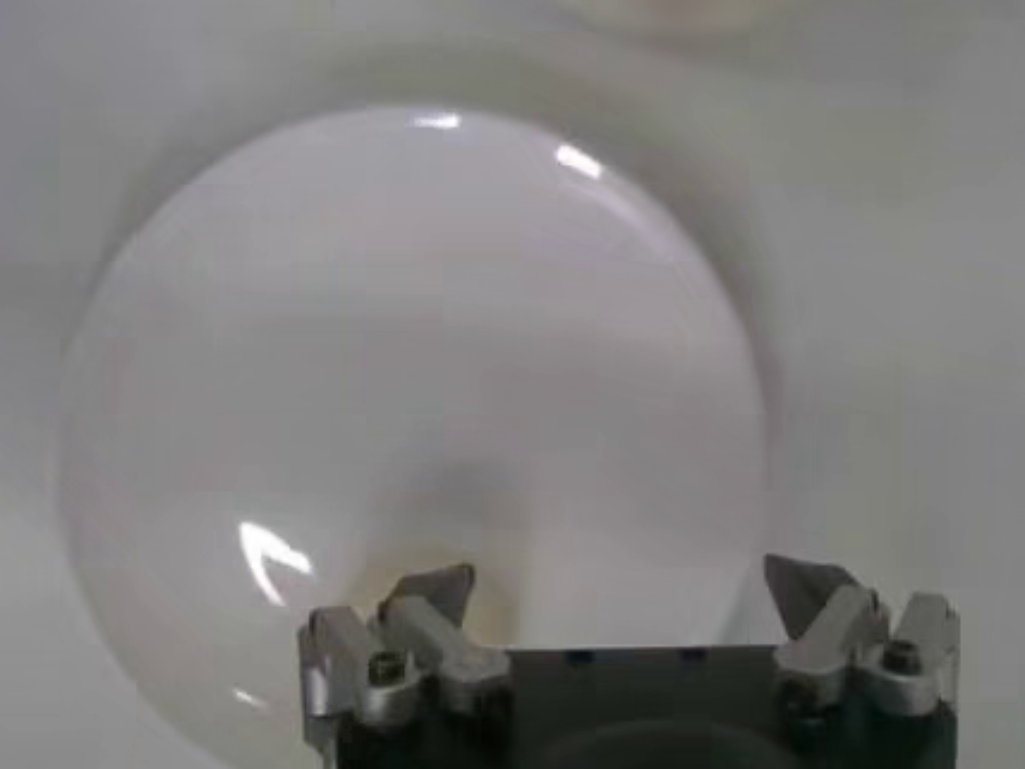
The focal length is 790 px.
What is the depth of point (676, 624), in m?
0.384
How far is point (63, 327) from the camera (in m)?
0.352
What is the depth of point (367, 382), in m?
0.370
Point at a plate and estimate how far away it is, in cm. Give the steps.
Location: (408, 362)
Edges: (73, 558), (721, 295)
Apparent span = √((721 - 73)² + (558 - 295)²) = 699 px
True span ≈ 31.0 cm
Distance from the camera = focal length × true span / apparent span = 790 × 31.0 / 699 = 35.0 cm
